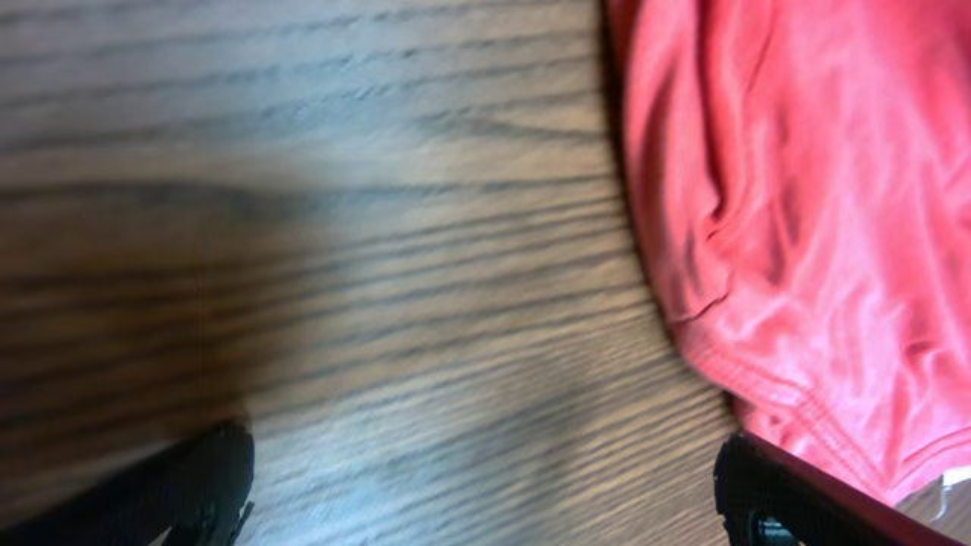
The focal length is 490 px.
The sideways and vertical offset from the gripper's axis to the red cloth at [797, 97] is 9 cm right and 6 cm up.
Depth-wise, along the approach, the red cloth lies in front of the fingers by 8 cm.
